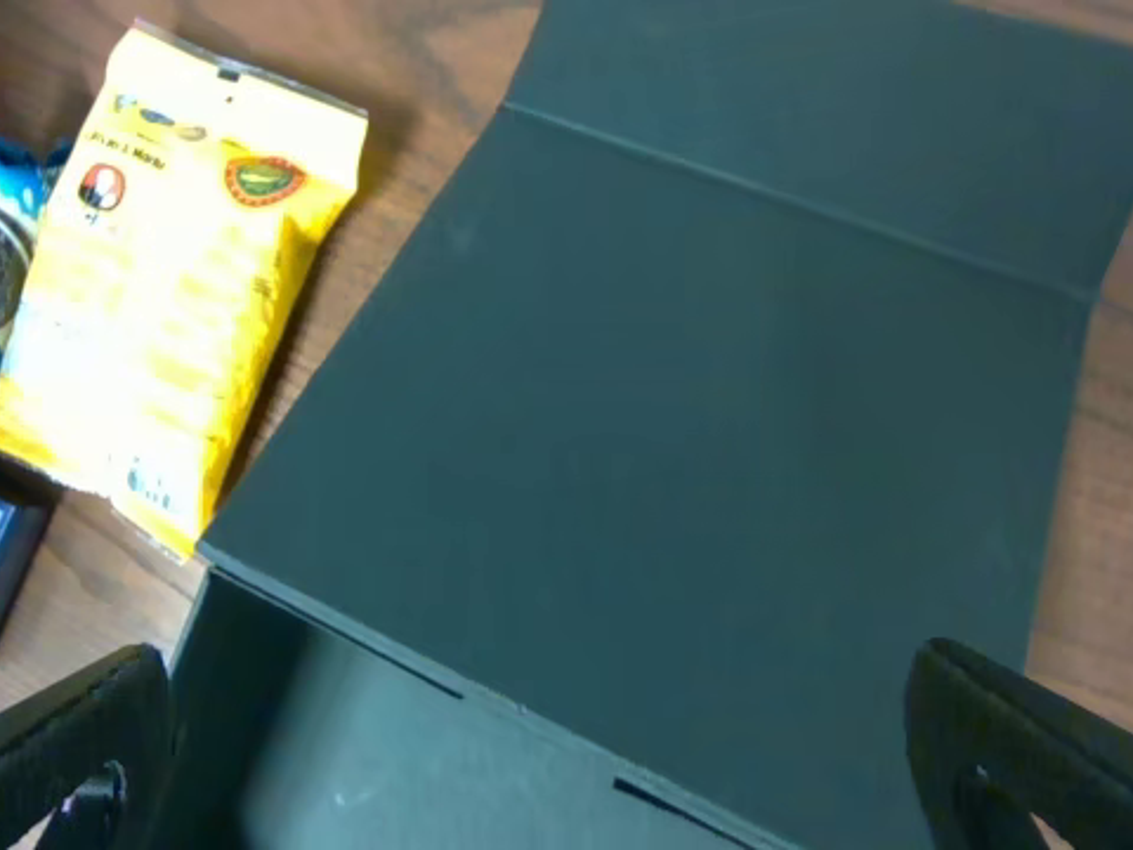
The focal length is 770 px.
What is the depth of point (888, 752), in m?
0.17
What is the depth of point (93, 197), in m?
0.27
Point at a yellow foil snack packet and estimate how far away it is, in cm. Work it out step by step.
Location: (206, 187)
Opposite edges: (74, 487), (256, 70)
Size in pixels = sqrt((256 - 74)**2 + (487 - 70)**2) = 455 px
Real size ~ 16.8 cm
Depth = focal length * real size / size in pixels = 770 * 16.8 / 455 = 28.4 cm
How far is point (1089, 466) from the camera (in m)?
0.23
